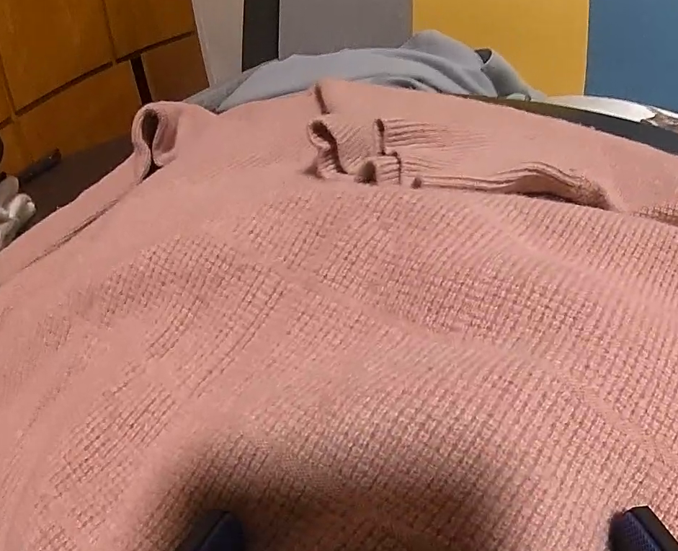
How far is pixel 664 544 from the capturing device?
0.06m

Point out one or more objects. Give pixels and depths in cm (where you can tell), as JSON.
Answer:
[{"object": "grey-blue garment", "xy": [372, 69], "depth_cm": 79.6}, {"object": "pink knit sweater", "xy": [429, 322]}]

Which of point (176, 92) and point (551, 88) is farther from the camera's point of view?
point (176, 92)

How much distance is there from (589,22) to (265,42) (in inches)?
33.02

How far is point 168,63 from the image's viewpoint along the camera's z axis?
134.4cm

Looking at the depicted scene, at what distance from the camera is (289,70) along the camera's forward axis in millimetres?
919

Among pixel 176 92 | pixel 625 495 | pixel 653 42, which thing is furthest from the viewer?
pixel 176 92

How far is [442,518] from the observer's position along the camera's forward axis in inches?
3.65

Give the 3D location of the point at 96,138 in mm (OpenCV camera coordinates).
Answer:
(-728, -441, 1140)

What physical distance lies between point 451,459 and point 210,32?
1733 mm

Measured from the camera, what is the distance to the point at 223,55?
1.48 metres

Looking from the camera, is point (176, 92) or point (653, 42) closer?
point (653, 42)

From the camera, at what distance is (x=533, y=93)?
798mm

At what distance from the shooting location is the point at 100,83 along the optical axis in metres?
1.11

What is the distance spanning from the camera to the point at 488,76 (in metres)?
0.79

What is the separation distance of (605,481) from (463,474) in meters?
0.04

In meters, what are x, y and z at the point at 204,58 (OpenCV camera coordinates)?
(-0.540, -0.845, 1.500)

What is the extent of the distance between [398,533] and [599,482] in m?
0.06
